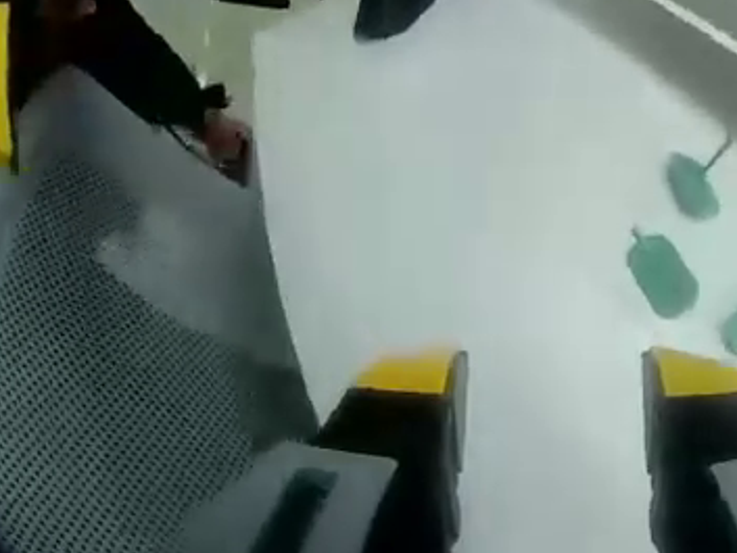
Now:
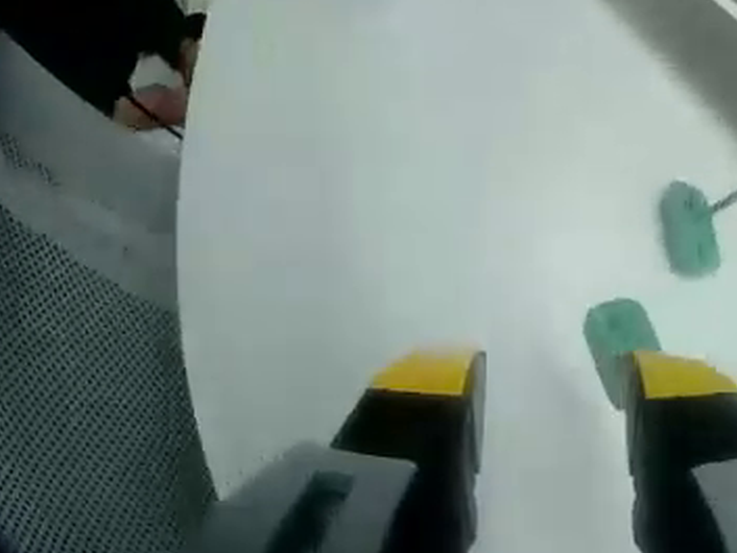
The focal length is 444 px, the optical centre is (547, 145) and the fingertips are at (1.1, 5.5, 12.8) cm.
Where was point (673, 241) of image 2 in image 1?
[680, 194]
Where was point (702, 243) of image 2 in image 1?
[703, 194]
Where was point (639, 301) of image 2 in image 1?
[666, 236]
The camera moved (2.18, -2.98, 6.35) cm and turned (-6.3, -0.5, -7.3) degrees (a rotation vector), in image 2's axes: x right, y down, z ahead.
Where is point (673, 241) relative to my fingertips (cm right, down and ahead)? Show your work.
Same point in image 1: (680, 194)
Lens distortion: small
Corrected for the turn = (680, 194) rotated by (6.3, 0.5, 7.3) degrees = (679, 162)
Parallax in y = 162 - 241 = -79 px
Pixels from centre = 162 - 145 = 17 px
Depth = (focal length × move down - pixels from centre × move ahead) / parallax = (444 × (-2.98) - 17 × 6.35) / (-79) = (-1323.12 - 107.95) / (-79) = -1431.07 / (-79) = 18.1 cm
Right of the camera ≈ 5.4 cm
Down from the camera ≈ 4.1 cm
Offset = (right, down, depth) - fingertips = (5.4, 4.1, 18.1) - (1.1, 5.5, 12.8) = (4.3, -1.4, 5.3) cm
Between the fingers? no
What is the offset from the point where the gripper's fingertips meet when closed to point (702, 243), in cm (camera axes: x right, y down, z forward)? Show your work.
Same point in image 1: (703, 194)
Lens distortion: small
Corrected for the turn = (703, 194) rotated by (6.3, 0.5, 7.3) degrees = (702, 165)
Parallax in y = 165 - 243 = -78 px
Pixels from centre = 165 - 145 = 20 px
Depth = (focal length × move down - pixels from centre × move ahead) / parallax = (444 × (-2.98) - 20 × 6.35) / (-78) = (-1323.12 - 127) / (-78) = -1450.12 / (-78) = 18.6 cm
Right of the camera ≈ 6.9 cm
Down from the camera ≈ 4.4 cm
Offset = (right, down, depth) - fingertips = (6.9, 4.4, 18.6) - (1.1, 5.5, 12.8) = (5.8, -1.1, 5.8) cm
Between the fingers? no
